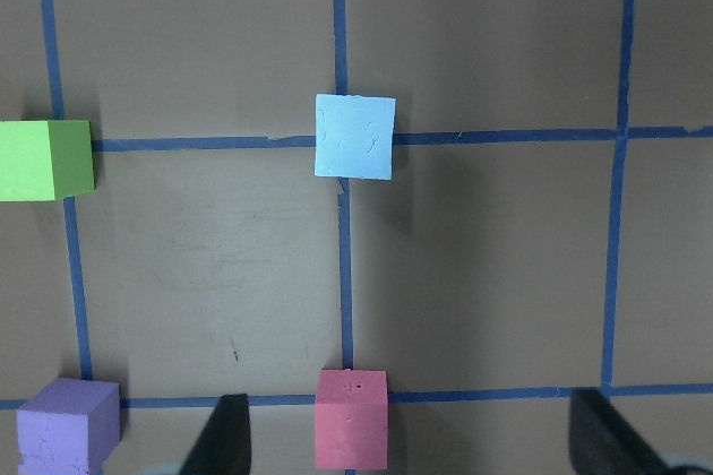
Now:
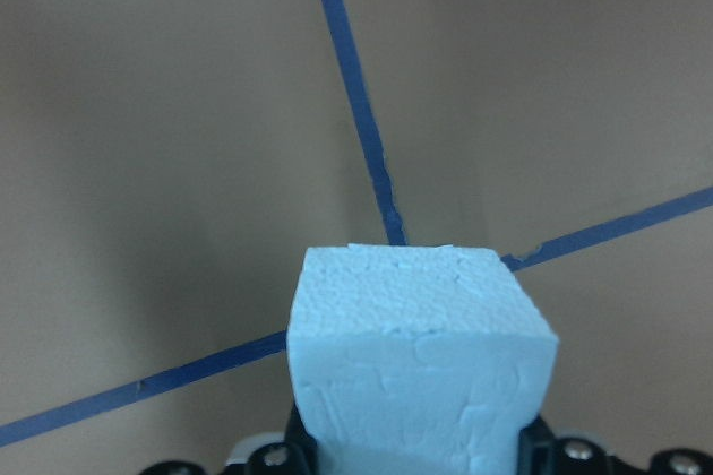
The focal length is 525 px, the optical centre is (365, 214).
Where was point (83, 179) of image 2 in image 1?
[470, 11]
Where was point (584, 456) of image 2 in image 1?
on the gripper
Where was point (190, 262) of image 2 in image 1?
[508, 74]
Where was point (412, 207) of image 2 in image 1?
[637, 81]
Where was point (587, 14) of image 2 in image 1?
out of view
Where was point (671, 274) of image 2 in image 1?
out of view
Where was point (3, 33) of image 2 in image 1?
out of view
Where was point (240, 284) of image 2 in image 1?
[529, 95]
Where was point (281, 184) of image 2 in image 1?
[570, 46]
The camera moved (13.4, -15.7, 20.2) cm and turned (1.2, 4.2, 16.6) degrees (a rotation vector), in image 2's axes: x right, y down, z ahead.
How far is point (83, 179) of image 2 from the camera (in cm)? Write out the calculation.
In image 1: (470, 11)
Lens distortion: small
Corrected for the turn = (470, 11) rotated by (-1.2, -4.2, -16.6) degrees = (371, 9)
Parallax in x = 371 − 83 = 288 px
Pixels from centre = 371 − 365 = 6 px
Depth = (focal length × move right − pixels from centre × move ahead) ÷ parallax = (525 × 13.4 − 6 × 20.2) ÷ 288 = (7035 − 121.2) ÷ 288 = 6913.8 ÷ 288 = 24.0 cm
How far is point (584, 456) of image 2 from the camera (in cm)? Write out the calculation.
In image 1: it moves with the camera, so can't triangulate
Estimated depth ≈ 10.5 cm
